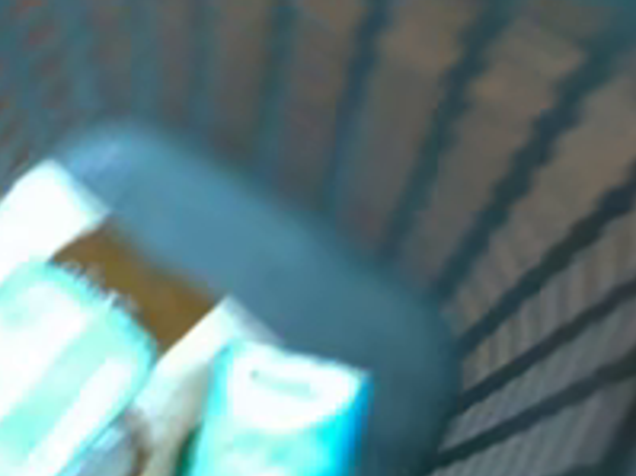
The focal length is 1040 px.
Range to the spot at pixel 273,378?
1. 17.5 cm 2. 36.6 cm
2
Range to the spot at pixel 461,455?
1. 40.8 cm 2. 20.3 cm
1
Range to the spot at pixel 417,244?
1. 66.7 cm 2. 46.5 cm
2
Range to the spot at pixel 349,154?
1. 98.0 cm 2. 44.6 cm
2
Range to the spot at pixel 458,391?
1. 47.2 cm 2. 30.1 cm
1
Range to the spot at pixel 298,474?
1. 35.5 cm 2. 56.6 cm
1
